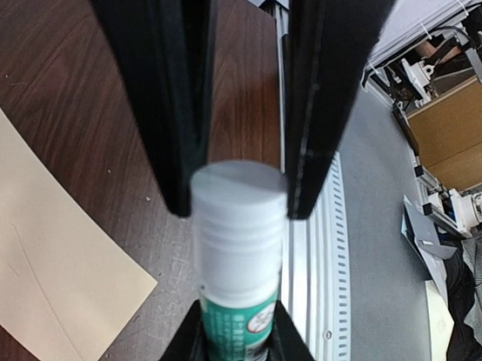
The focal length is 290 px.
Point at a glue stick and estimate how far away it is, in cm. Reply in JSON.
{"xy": [240, 231], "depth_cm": 5.1}
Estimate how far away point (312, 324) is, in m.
0.290
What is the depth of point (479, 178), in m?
2.147
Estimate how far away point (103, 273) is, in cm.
19.6
